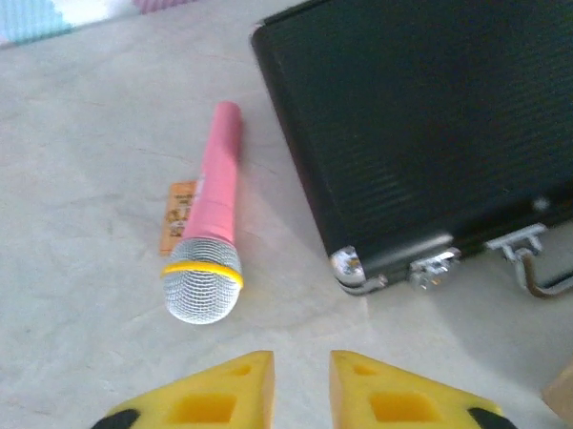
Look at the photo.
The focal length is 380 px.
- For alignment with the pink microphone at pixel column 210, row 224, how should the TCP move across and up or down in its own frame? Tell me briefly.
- Move 60 mm left and 33 mm down.
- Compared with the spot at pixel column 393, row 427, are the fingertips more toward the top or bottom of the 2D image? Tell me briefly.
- The fingertips are closer to the top edge than the spot at pixel column 393, row 427.
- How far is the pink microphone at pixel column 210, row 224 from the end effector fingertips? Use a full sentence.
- Distance from the claw tips to the pink microphone at pixel column 210, row 224 is estimated at 172 mm.
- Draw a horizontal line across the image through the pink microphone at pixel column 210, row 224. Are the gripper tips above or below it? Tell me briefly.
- In the image, the gripper tips are below the pink microphone at pixel column 210, row 224.
